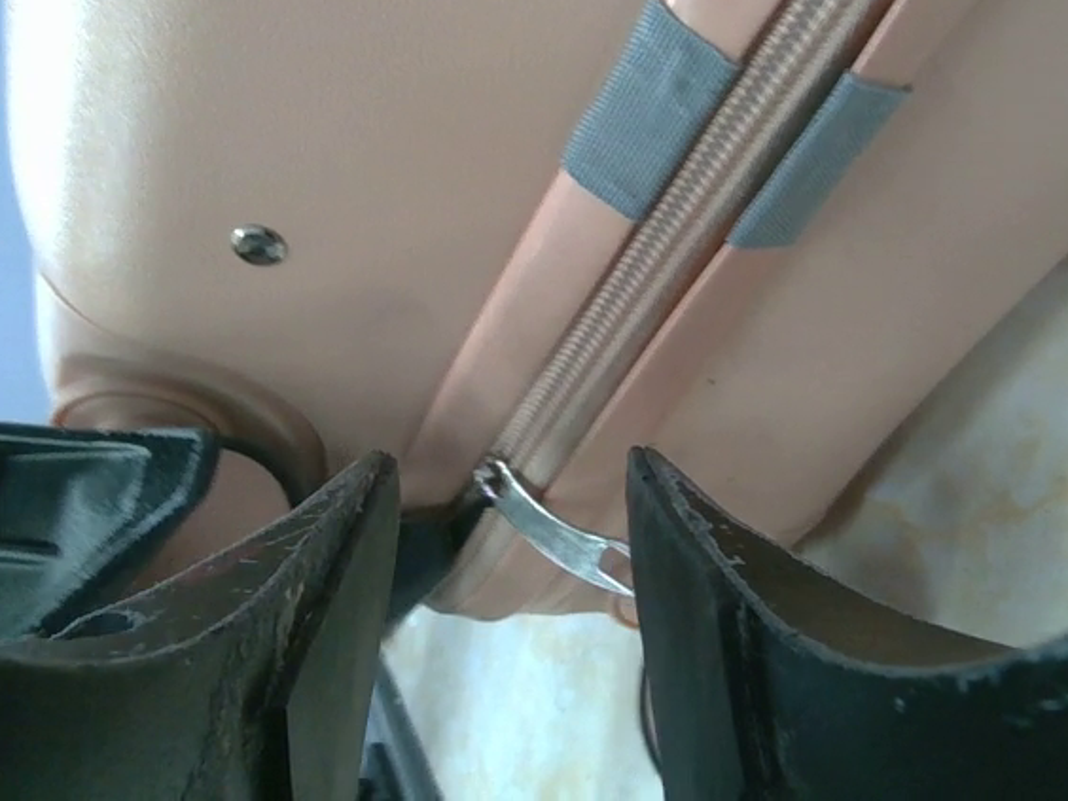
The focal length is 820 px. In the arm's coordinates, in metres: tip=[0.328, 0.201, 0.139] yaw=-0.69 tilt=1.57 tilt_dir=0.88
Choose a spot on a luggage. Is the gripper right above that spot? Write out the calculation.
Luggage: pixel (470, 228)
Going straight down, the gripper lands at: (1009, 583)
Offset right in the image ≈ 0.022 m (measured in the arm's xy plane; from this camera angle, the point appears left of the landing spot)
Offset up in the image ≈ 0.033 m
Image right, in the arm's axes = (cos(yaw), sin(yaw)) = (cos(-0.69), sin(-0.69)) = (0.771, -0.637)
Image up, in the arm's axes = (-sin(yaw), cos(yaw)) = (0.637, 0.771)
Move = offset right * image right + offset up * image up = 0.022 * (0.771, -0.637) + 0.033 * (0.637, 0.771) = (0.038, 0.011) m
New position = tip + move = (0.328, 0.201) + (0.038, 0.011) = (0.366, 0.212) m
Distance to move = sqrt(0.038^2 + 0.011^2) = 0.040 m
Lined up (within 0.02 m)? 0.040 >= 0.02, so no
